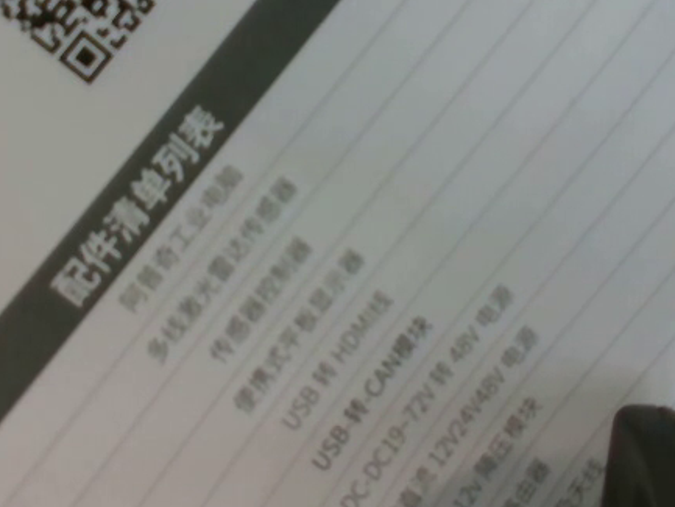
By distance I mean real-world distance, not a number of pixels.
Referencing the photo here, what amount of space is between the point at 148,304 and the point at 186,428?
1.5 cm

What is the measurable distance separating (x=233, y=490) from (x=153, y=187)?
1.46 inches

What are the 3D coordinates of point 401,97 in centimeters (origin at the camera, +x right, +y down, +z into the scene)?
(0.8, -1.9, 11.7)

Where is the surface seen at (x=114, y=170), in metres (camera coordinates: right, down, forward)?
(-0.026, -0.010, 0.109)

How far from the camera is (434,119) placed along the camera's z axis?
0.117m

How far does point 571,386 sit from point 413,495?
0.024m

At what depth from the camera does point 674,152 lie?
12.5 centimetres

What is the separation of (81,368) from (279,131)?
0.119 feet

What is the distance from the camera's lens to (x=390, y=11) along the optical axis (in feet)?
0.383

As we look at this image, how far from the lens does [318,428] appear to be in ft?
0.373

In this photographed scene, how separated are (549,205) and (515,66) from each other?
0.059 feet

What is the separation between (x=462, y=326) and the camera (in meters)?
0.118

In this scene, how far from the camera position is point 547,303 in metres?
0.120

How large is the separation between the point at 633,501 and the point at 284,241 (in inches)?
1.89

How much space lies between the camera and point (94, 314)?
0.356 ft

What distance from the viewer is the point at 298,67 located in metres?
0.114

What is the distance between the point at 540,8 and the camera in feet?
0.397

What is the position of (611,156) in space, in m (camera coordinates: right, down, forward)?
(0.035, -0.012, 0.123)
